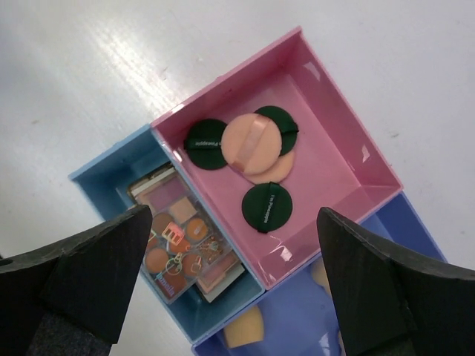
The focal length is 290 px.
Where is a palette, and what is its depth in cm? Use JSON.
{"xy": [185, 245], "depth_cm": 24.2}
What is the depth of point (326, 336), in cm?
31.5
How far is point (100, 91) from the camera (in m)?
0.296
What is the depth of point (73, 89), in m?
0.293
